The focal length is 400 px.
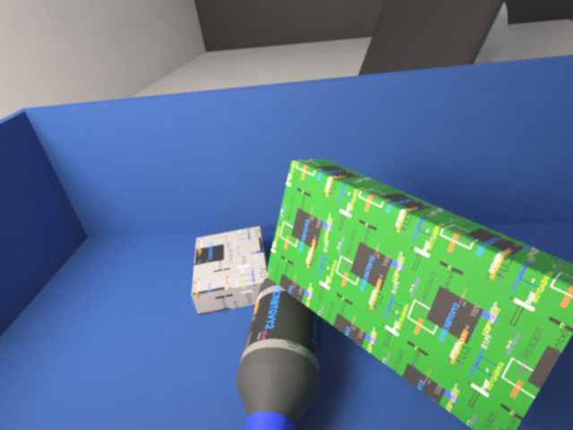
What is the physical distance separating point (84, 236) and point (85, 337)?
0.580 feet

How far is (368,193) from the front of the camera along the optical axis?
0.24m

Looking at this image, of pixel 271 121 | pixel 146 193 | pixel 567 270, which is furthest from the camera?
pixel 146 193

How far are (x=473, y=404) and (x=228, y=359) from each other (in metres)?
0.19

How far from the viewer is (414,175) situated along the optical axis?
410mm

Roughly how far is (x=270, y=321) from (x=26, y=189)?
0.31m

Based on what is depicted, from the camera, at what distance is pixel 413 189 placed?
1.375ft

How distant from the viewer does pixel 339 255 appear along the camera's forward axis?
10.16 inches

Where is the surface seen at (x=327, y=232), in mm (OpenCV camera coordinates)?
(27, 11, 263)

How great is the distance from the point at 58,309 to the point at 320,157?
1.007 ft

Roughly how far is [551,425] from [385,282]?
0.14 m

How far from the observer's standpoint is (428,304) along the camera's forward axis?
0.722 ft

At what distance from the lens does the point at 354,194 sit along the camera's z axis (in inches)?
9.62

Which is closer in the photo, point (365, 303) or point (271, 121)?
point (365, 303)

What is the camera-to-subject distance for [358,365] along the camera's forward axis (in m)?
0.31

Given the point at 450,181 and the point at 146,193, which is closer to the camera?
the point at 450,181

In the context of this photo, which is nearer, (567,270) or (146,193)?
(567,270)

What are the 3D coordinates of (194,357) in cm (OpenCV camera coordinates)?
(-7.6, 11.9, 33.6)

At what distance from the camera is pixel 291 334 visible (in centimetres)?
27.5

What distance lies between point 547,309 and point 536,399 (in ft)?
0.43

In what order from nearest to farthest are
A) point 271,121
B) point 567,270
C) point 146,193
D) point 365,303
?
point 567,270, point 365,303, point 271,121, point 146,193

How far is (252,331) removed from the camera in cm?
28.9

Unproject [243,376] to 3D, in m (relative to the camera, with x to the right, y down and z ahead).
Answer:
(-0.028, 0.105, 0.262)
